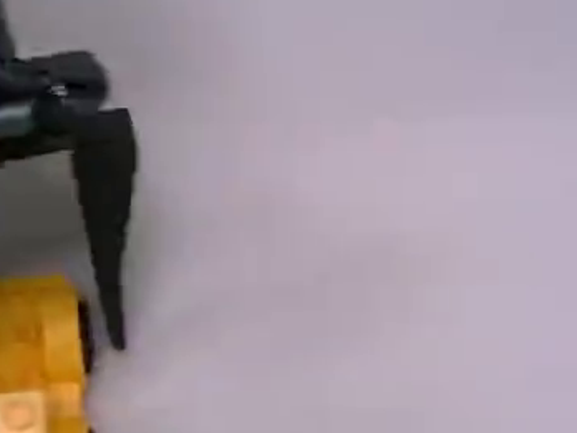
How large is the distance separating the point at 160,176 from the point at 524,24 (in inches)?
8.61

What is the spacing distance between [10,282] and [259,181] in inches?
4.47

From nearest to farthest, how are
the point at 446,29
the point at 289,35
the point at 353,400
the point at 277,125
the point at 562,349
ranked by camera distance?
the point at 353,400 → the point at 562,349 → the point at 277,125 → the point at 289,35 → the point at 446,29

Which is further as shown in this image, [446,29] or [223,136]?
[446,29]

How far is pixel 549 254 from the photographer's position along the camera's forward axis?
0.300m

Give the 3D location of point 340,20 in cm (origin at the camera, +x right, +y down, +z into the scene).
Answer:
(2.6, -9.8, 34.4)

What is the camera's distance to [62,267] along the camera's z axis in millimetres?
255

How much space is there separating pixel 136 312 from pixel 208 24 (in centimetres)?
15.2

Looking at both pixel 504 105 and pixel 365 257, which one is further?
pixel 504 105

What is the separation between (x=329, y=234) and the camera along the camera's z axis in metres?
0.284

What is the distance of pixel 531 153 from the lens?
32.6 cm

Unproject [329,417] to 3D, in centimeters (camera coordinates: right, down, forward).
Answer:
(1.6, 7.8, 24.6)

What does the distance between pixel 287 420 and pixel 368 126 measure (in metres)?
0.145

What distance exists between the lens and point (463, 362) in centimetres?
26.7

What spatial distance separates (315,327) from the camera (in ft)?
0.860

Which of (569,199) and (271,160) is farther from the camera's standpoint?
(569,199)

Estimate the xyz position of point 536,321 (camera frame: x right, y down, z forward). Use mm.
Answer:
(108, 46, 282)

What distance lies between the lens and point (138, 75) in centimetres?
30.5

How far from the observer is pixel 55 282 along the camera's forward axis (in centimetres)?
22.9

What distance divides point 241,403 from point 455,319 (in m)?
0.099

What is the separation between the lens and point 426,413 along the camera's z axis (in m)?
0.253

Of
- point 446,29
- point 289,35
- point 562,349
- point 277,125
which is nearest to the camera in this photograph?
point 562,349

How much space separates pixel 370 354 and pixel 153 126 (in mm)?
137
